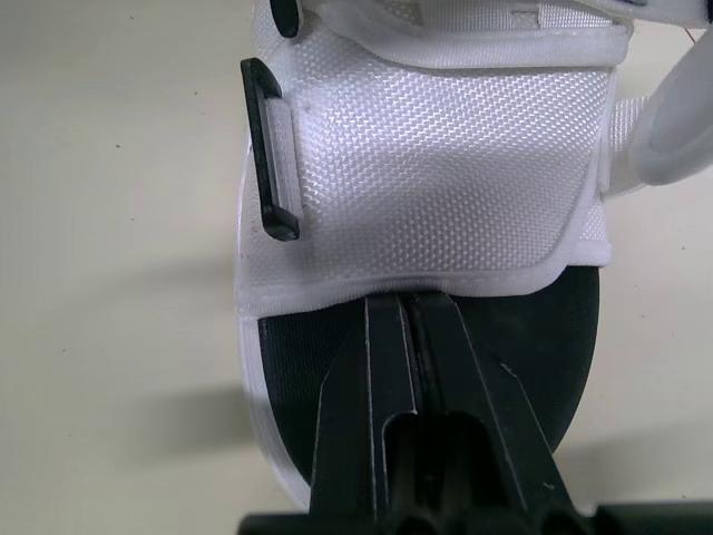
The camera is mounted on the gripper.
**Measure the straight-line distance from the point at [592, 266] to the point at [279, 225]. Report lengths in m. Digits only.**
0.087

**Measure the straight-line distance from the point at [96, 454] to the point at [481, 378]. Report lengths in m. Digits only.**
0.116

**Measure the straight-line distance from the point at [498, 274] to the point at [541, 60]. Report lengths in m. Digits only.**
0.052

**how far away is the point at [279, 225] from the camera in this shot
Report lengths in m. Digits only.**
0.081

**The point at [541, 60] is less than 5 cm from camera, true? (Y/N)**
N

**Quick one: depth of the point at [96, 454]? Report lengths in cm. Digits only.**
12.3

